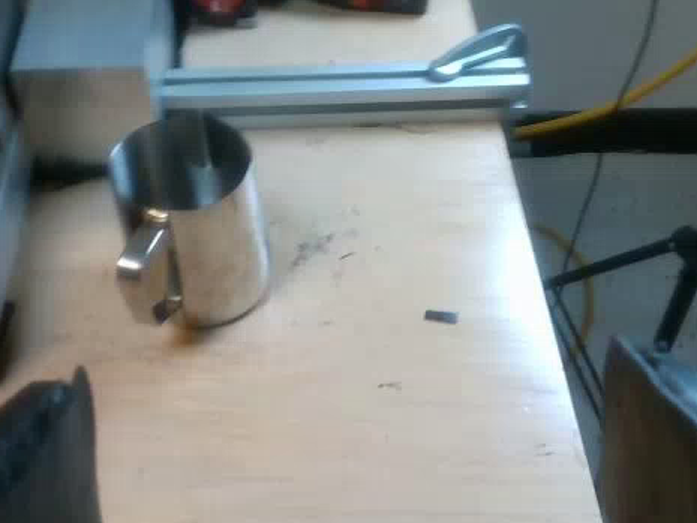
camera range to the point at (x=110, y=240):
54 cm.
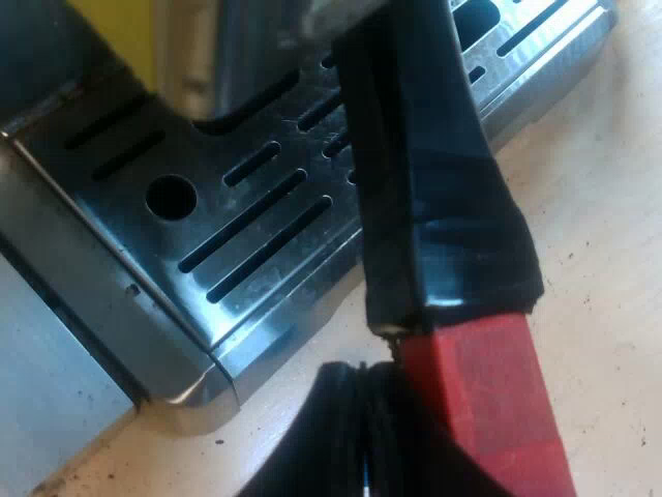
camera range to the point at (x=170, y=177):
24 cm.
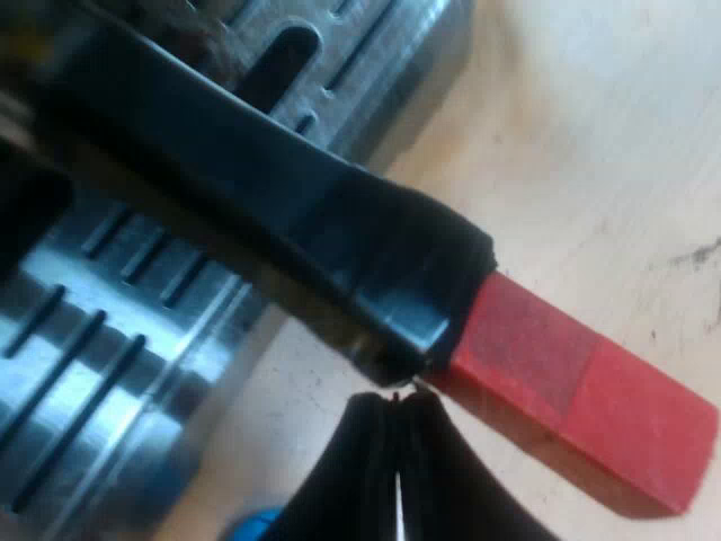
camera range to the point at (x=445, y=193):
34 cm.
